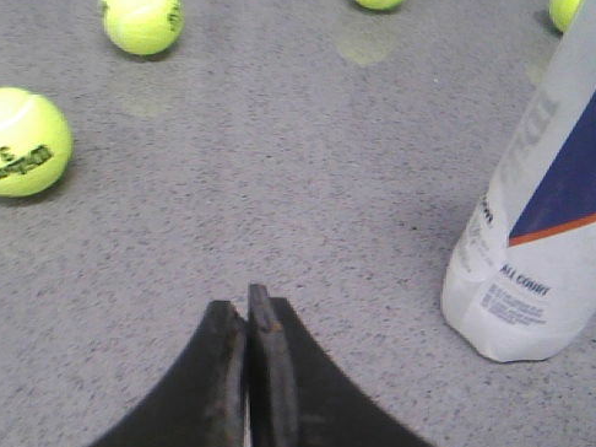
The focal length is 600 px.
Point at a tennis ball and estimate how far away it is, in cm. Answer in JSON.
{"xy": [11, 136], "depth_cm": 35.2}
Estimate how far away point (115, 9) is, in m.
0.477
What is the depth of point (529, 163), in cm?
25.4
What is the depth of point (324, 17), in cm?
61.5
